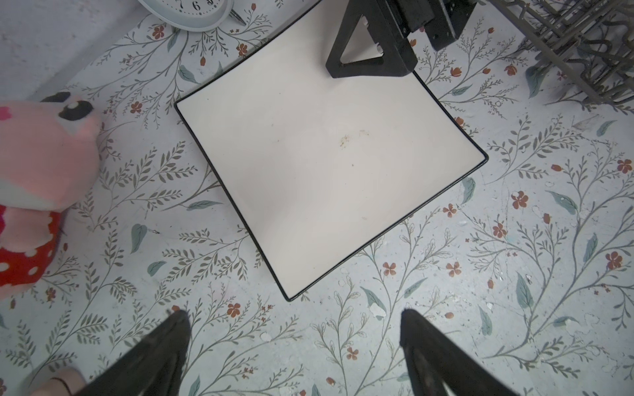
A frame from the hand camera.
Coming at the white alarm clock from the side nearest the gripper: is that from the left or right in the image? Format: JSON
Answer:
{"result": "right"}
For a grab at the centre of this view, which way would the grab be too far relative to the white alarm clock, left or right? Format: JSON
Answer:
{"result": "right"}
